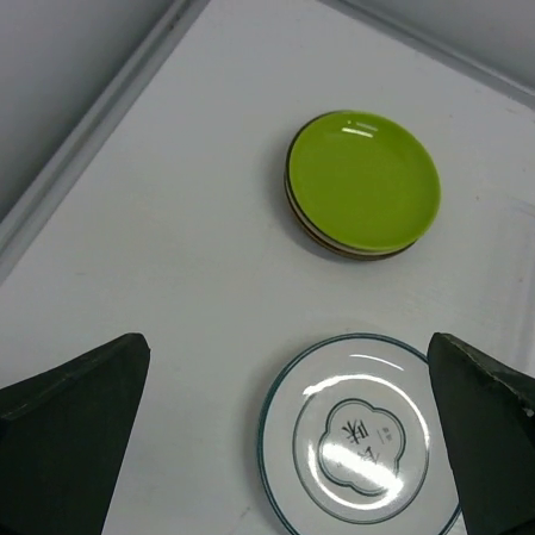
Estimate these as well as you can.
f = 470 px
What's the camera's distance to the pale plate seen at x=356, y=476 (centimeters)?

About 38.0 centimeters.

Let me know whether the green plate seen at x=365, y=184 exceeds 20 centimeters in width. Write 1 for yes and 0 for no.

0

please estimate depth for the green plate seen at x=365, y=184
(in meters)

The camera is 0.458 meters from the green plate seen at x=365, y=184.

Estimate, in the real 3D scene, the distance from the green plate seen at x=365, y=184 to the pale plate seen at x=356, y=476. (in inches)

Around 10.6 inches.

